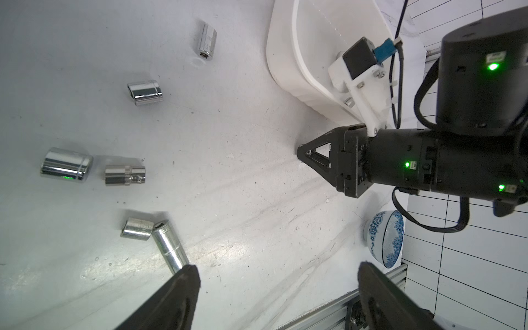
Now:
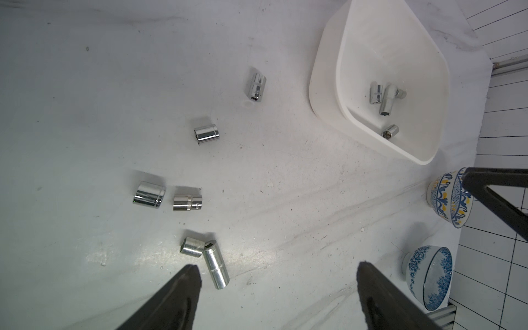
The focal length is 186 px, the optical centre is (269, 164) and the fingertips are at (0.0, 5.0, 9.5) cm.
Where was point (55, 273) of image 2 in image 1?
out of view
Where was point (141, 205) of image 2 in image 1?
[54, 178]
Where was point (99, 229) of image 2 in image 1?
out of view
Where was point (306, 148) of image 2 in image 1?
[267, 117]
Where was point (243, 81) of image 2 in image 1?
[189, 35]
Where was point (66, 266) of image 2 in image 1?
out of view
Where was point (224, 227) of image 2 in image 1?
[178, 205]
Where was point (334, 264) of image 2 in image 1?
[303, 236]
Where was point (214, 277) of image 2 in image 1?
[169, 261]
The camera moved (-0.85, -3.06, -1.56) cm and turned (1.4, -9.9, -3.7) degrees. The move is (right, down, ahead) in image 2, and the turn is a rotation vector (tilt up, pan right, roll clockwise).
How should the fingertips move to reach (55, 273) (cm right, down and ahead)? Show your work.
In image 1: out of view, so can't triangulate
Estimated depth: about 15.0 cm
Right of the camera: about -17.5 cm
Down from the camera: about 8.3 cm
Offset = (right, down, depth) - fingertips = (-17.5, 8.3, 15.0) - (0.0, 5.0, 9.5) = (-17.5, 3.3, 5.5) cm
Between the fingers? no
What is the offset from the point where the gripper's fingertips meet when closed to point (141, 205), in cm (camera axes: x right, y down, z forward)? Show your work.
In image 1: (54, 178)
Lens distortion: small
Corrected for the turn = (54, 178) rotated by (-1.4, 9.9, 3.7) degrees = (116, 169)
Shift in y = 169 - 205 = -36 px
Pixels from centre = 169 - 164 = 5 px
Depth = (focal length * move down - pixels from centre * move ahead) / shift = (186 * (-3.06) - 5 * (-1.56)) / (-36) = (-569.16 - (-7.8)) / (-36) = -561.36 / (-36) = 15.6 cm
Right of the camera: about -10.9 cm
Down from the camera: about 3.2 cm
Offset = (right, down, depth) - fingertips = (-10.9, 3.2, 15.6) - (0.0, 5.0, 9.5) = (-10.9, -1.8, 6.1) cm
Between the fingers? no
